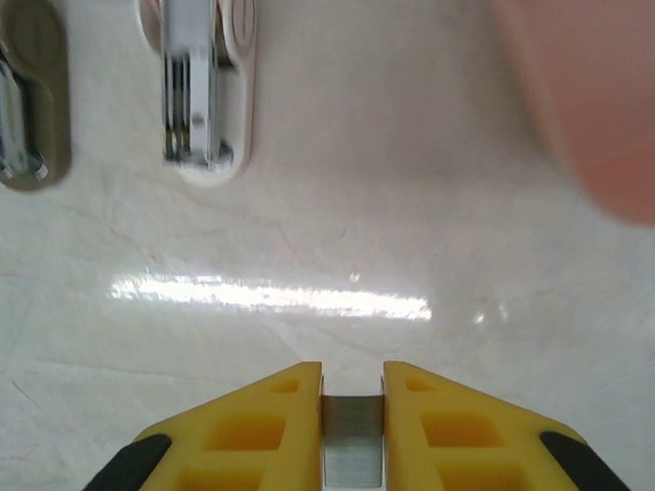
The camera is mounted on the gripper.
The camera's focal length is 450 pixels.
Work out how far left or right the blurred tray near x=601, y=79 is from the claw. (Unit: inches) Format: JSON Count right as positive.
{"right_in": 3.1}
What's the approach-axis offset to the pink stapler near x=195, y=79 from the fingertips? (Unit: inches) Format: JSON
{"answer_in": 2.6}
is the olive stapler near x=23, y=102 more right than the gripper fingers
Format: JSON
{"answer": false}
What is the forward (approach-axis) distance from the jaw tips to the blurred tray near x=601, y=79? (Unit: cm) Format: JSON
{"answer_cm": 7.6}
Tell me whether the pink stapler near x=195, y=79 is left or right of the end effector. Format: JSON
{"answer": "left"}
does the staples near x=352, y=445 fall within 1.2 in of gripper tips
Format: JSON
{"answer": true}
